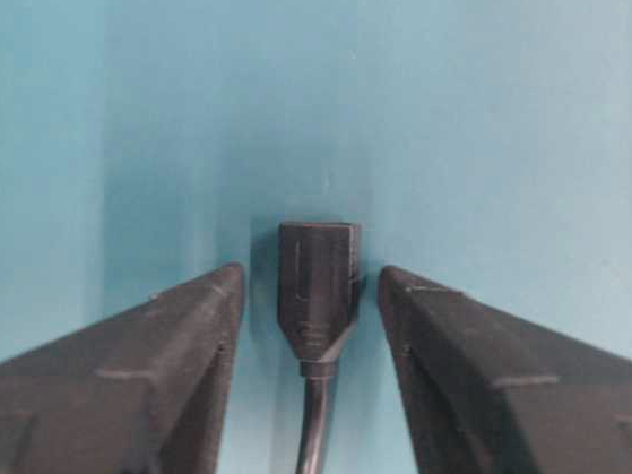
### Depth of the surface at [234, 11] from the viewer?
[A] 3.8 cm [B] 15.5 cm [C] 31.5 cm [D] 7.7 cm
B

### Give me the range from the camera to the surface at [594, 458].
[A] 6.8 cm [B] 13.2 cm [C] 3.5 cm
A

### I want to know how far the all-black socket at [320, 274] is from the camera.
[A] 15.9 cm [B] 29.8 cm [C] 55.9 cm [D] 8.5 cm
A

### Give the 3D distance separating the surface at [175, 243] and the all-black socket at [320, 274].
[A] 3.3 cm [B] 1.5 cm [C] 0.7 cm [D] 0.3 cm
A

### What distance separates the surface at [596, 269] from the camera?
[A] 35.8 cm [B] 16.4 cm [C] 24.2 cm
B

